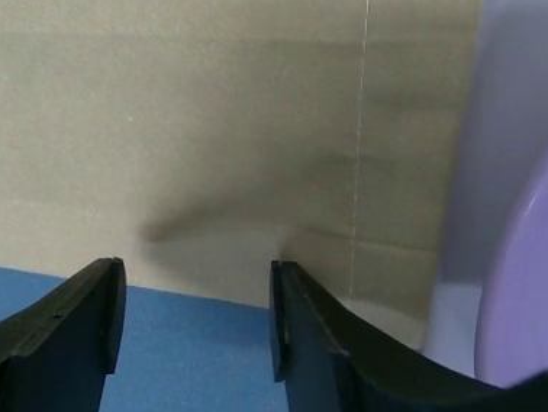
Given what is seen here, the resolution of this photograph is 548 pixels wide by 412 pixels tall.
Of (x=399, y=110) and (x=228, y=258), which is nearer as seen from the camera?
(x=399, y=110)

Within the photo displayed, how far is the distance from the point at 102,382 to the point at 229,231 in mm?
48

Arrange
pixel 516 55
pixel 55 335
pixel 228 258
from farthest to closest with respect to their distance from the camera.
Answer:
pixel 228 258
pixel 516 55
pixel 55 335

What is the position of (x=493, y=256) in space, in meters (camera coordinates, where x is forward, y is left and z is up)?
(0.125, -0.046, -0.011)

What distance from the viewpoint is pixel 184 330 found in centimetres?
16.9

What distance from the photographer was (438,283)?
5.69 inches

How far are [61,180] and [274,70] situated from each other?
6.8cm

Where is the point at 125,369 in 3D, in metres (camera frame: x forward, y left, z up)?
(0.184, 0.049, -0.054)

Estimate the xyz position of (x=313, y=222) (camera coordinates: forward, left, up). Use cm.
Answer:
(14.2, -1.0, -0.4)

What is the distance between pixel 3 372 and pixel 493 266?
9.8 centimetres

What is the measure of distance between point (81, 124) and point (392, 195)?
7.8cm

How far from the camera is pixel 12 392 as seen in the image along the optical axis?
0.245ft

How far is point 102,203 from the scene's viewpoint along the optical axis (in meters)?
0.152

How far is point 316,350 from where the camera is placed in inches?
3.67

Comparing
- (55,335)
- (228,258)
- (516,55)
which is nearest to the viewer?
(55,335)

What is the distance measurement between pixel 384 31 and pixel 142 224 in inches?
3.12

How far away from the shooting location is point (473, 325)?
149mm

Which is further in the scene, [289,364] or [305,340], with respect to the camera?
[289,364]

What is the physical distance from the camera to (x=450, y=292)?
0.145 meters

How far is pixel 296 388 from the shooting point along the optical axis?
116mm

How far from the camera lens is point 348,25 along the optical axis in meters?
0.118

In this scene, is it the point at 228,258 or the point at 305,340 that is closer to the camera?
the point at 305,340
